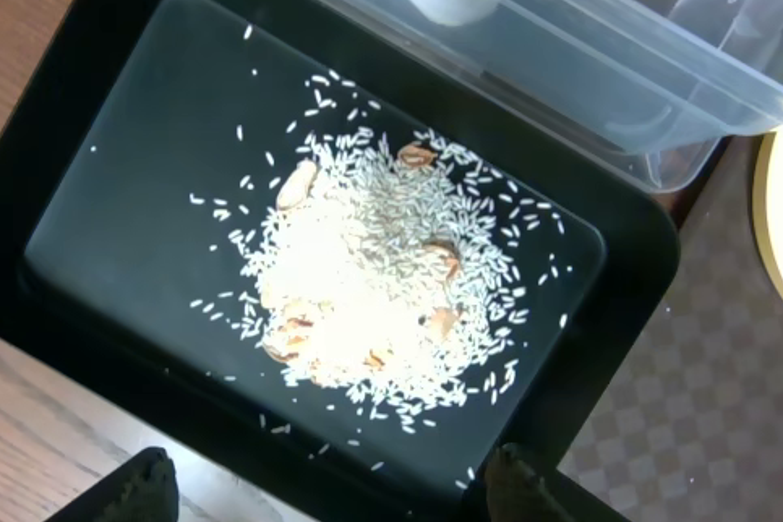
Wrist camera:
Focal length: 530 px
To reach the black tray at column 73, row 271, the hand has to go left.
The gripper's remaining advance to be level with the black tray is 16.4 cm.
